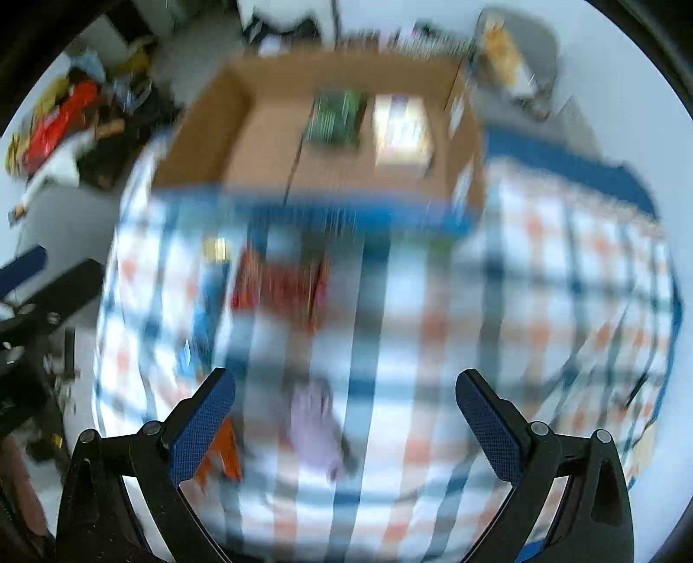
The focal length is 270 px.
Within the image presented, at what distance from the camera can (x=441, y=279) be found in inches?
11.01

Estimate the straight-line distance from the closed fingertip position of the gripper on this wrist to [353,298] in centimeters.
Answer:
15.7

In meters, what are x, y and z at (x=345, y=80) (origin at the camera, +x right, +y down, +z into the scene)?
(0.002, -0.309, 0.296)

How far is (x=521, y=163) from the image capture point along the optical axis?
298mm

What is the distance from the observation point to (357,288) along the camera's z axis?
0.284 meters

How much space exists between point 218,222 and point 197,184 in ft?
0.280

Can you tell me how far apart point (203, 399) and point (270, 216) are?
0.206 metres

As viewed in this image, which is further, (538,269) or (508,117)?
(508,117)

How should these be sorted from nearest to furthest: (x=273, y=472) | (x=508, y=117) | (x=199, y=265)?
1. (x=273, y=472)
2. (x=199, y=265)
3. (x=508, y=117)

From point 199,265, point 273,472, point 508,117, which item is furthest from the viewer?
point 508,117

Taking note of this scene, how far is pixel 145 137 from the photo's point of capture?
114.9 centimetres

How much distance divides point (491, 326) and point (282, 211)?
0.251 meters

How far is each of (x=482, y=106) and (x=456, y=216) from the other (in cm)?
88.5

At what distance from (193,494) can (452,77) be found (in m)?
0.662

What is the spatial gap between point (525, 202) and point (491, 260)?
0.115m

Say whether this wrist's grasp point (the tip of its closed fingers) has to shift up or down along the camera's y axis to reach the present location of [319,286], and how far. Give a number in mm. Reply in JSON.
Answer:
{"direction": "up", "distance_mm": 44}

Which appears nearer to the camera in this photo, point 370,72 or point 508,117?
point 370,72

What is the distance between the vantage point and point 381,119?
0.870 ft

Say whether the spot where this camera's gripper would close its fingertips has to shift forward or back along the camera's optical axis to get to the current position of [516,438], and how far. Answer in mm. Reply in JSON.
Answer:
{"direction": "back", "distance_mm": 72}

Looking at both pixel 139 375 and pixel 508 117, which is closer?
pixel 139 375

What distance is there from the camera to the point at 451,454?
0.245 meters

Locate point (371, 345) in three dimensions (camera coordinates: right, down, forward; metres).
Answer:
(0.029, 0.054, 0.273)

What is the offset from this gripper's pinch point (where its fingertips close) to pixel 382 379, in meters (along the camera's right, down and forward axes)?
(0.038, 0.053, 0.137)

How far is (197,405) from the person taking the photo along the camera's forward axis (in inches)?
2.94

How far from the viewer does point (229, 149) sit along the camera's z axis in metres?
0.328

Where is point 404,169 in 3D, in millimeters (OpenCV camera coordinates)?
(75, -152, 299)

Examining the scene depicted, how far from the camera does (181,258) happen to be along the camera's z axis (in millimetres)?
300
